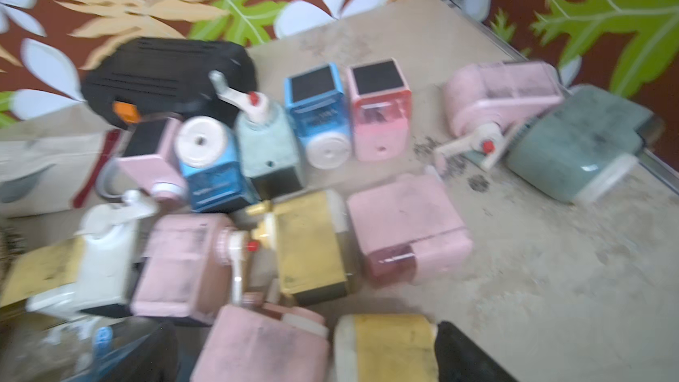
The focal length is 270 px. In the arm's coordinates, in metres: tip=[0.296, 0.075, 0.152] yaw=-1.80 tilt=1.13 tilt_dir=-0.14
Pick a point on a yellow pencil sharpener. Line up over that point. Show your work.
Yellow pencil sharpener: pixel (304, 228)
Spot straight below the gripper: (335, 368)
Gap right in the picture ≈ -0.019 m
Gap up in the picture ≈ 0.090 m
Picture right, in the arm's axes = (cos(yaw), sin(yaw)) = (cos(-1.80), sin(-1.80)) = (-0.227, -0.974)
Picture up, in the arm's axes = (-sin(yaw), cos(yaw)) = (0.974, -0.227)
Move = gap right × picture right + gap up × picture up = -0.019 × (-0.227, -0.974) + 0.090 × (0.974, -0.227) = (0.092, -0.002) m
Goal = tip + move = (0.296, 0.075) + (0.092, -0.002) = (0.388, 0.073) m
Distance to move = √(0.092² + (-0.002)²) = 0.092 m
Lined up to begin with (within 0.02 m)? 0.092 ≥ 0.02, so no
